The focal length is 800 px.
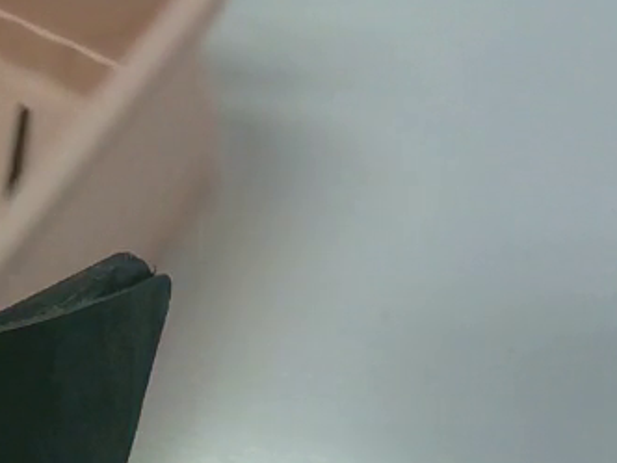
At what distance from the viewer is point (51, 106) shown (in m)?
0.44

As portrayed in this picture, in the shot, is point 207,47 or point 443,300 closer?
point 443,300

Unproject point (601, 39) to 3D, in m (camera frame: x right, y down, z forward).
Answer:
(0.169, -0.110, 0.441)

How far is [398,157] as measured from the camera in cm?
41.7

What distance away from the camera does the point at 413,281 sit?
387 mm

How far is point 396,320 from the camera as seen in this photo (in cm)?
37.9

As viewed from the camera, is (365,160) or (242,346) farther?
(365,160)

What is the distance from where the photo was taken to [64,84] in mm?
437

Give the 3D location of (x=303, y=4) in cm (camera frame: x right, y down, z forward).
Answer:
(-0.2, -13.3, 46.6)

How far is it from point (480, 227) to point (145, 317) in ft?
0.90

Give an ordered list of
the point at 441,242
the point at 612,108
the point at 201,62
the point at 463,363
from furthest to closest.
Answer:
the point at 612,108 → the point at 441,242 → the point at 463,363 → the point at 201,62

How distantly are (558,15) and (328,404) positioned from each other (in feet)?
0.85

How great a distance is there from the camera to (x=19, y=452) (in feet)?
0.33

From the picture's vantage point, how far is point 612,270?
0.38 meters

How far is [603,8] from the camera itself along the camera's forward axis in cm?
45.0

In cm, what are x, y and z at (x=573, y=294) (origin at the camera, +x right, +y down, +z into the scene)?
(12.8, 3.1, 37.7)

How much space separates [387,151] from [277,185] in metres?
0.06

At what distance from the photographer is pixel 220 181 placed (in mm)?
419

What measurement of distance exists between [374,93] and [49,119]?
17.1 cm

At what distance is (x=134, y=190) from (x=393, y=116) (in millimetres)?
161

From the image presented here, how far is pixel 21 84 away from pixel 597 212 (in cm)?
31.2

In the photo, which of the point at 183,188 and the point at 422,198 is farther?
the point at 422,198

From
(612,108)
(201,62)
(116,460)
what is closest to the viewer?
(116,460)
